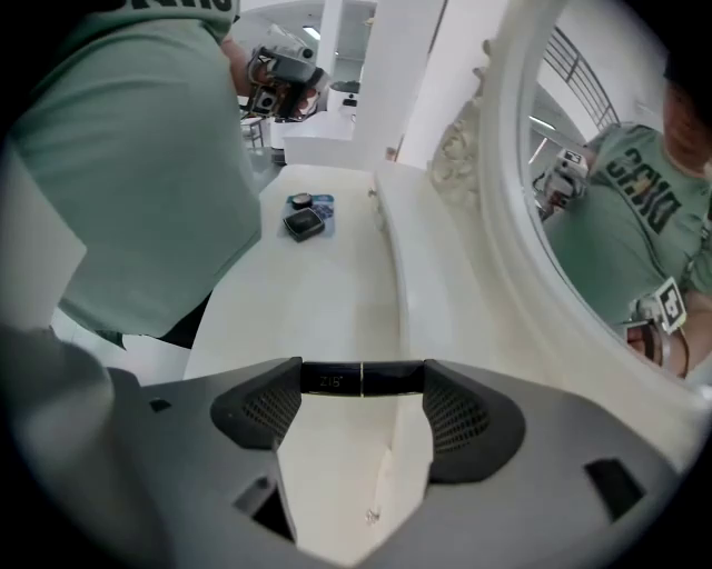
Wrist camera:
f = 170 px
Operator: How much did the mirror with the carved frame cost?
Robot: The photo can't tell us what the mirror cost.
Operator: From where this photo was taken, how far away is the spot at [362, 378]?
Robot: 0.085 m
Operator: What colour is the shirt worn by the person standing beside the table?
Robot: The shirt is green.
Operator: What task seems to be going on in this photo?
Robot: Someone seems to be using hand-held grippers to handle or arrange small items on a white table.
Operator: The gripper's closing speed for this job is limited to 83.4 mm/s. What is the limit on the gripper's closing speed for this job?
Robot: The gripper's closing speed is limited to 83.4 mm/s.
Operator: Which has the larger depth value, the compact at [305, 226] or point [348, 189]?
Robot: point [348, 189]
